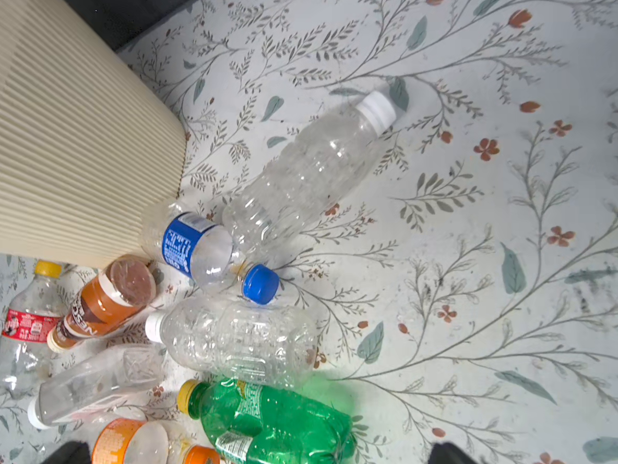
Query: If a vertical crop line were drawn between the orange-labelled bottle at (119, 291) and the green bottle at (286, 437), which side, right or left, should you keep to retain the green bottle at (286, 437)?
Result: Right
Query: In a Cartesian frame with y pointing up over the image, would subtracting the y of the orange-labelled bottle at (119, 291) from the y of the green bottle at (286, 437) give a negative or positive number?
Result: Negative
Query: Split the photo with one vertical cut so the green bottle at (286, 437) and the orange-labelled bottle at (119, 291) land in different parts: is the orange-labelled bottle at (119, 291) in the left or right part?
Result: Left
